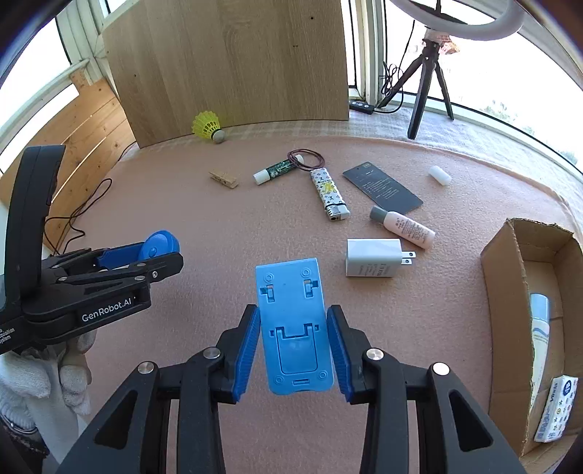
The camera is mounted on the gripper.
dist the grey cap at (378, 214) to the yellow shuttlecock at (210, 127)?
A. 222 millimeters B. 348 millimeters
B

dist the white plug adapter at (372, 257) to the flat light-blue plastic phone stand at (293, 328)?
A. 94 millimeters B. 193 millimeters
A

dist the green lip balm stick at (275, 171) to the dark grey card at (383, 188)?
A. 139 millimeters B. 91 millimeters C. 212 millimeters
A

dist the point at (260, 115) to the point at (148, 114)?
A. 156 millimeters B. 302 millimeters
B

